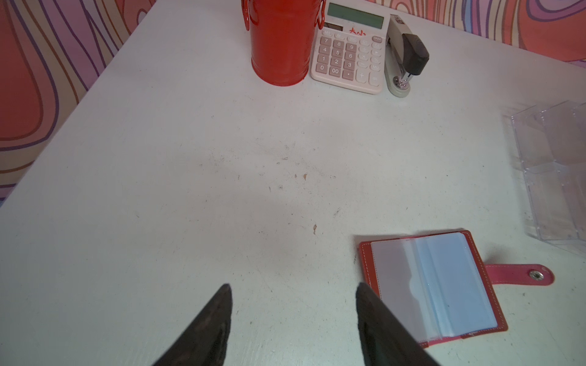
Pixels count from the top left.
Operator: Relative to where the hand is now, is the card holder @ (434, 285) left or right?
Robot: Right
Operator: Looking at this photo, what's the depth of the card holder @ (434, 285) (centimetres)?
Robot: 23.0 centimeters
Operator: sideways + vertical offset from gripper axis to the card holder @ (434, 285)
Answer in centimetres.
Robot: Right: 15.8 centimeters, down: 11.5 centimeters
